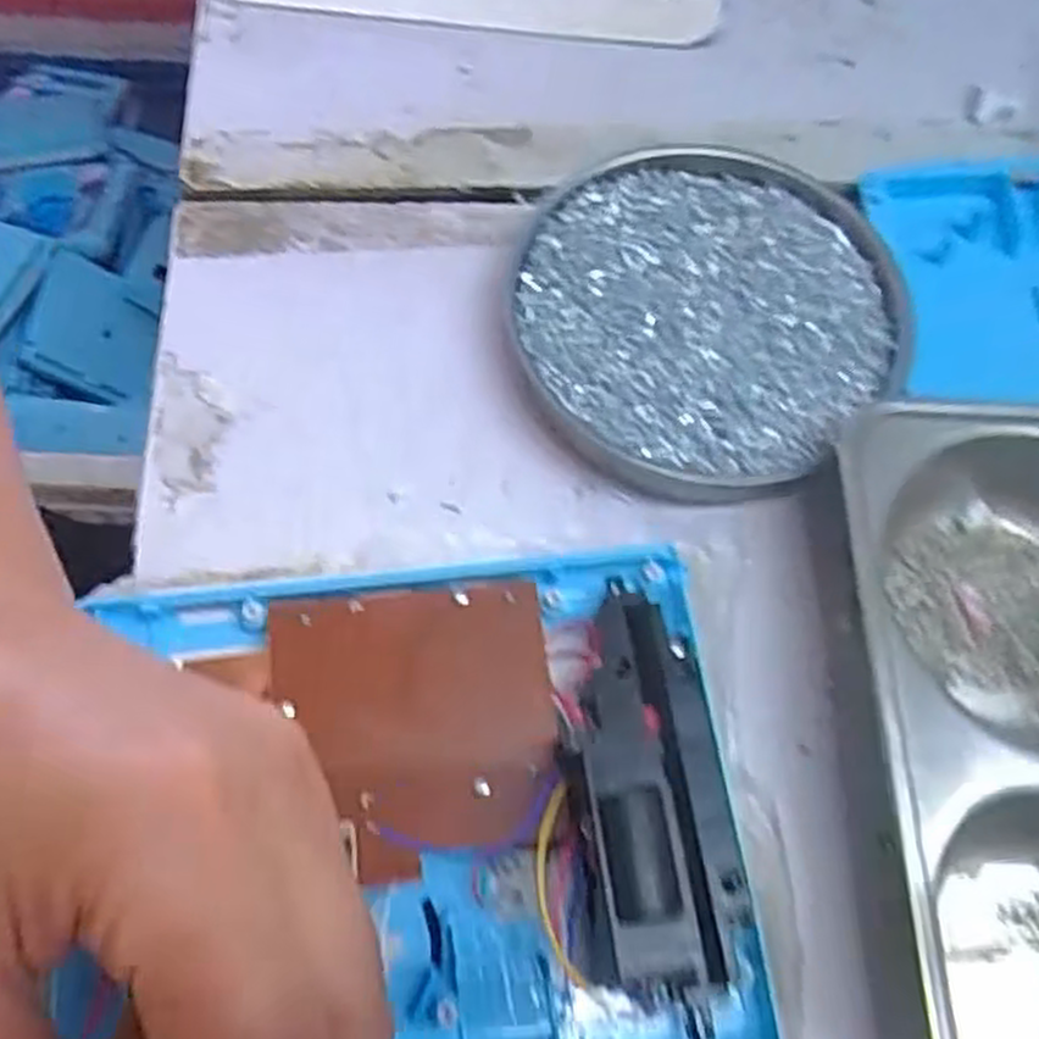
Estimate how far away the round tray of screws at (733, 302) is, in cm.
34.0
